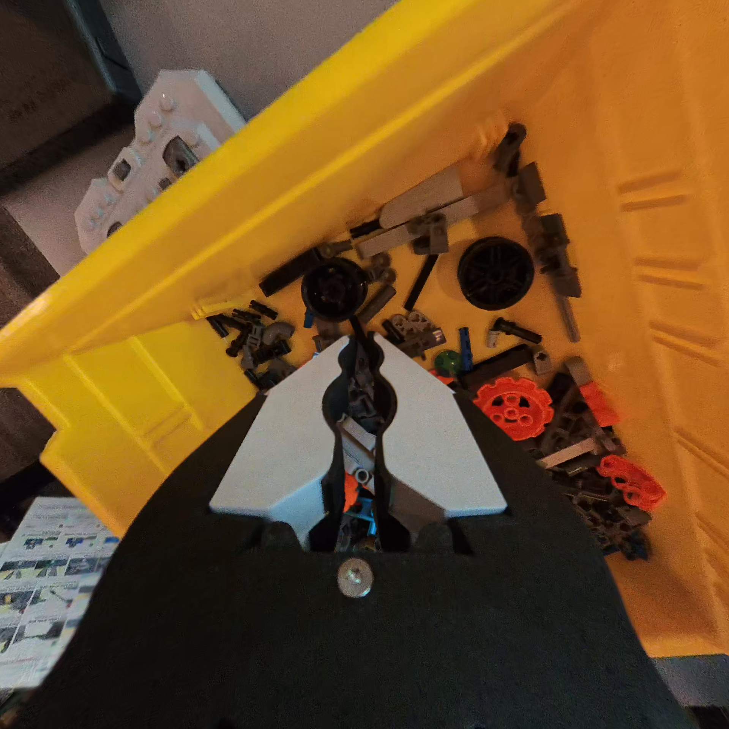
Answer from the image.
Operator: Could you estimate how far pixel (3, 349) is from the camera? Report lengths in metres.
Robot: 0.090 metres
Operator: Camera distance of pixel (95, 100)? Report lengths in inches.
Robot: 5.3 inches
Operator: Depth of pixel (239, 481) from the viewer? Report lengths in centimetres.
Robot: 7.0 centimetres
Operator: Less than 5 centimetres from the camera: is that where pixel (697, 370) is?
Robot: No
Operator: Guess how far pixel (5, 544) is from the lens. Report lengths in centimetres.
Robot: 81.7 centimetres
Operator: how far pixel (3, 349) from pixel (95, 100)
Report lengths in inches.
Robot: 4.7 inches
